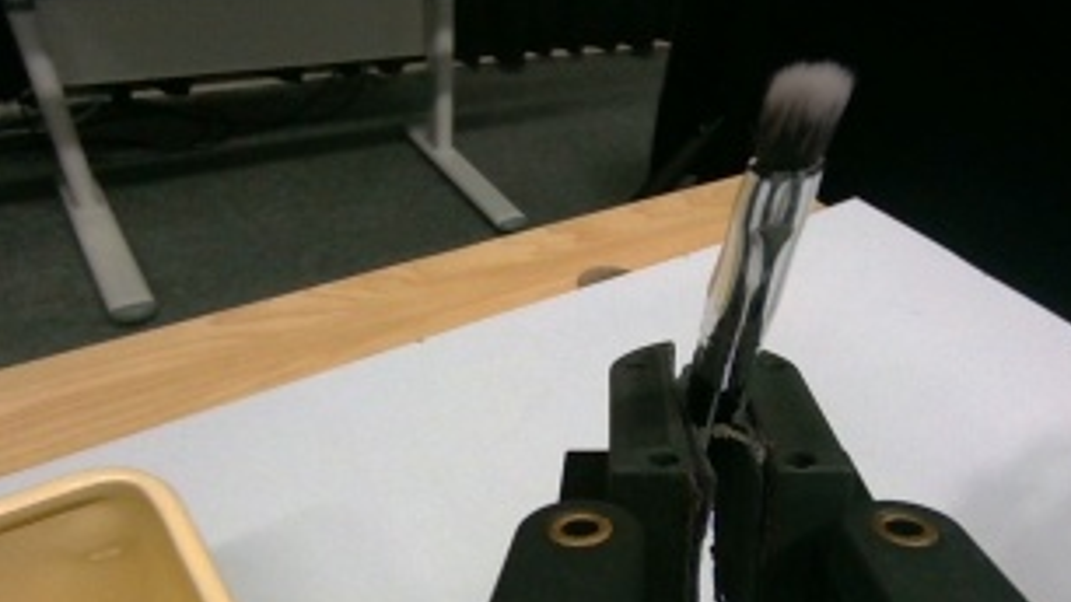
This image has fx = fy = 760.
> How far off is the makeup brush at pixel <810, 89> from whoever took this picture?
0.069 m
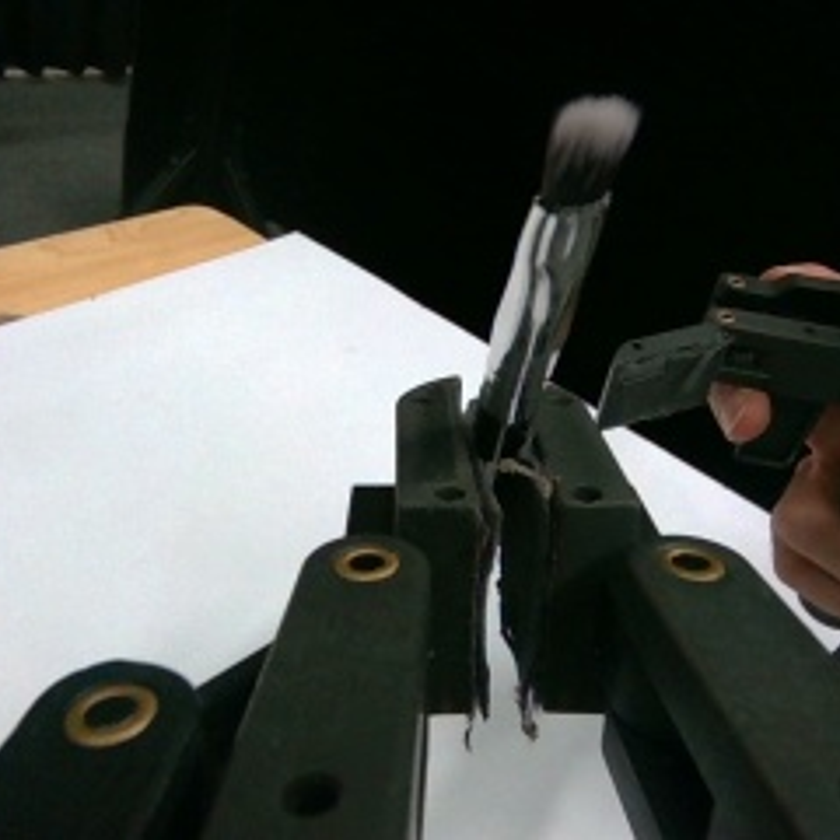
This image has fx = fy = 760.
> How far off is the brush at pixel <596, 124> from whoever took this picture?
0.069 m
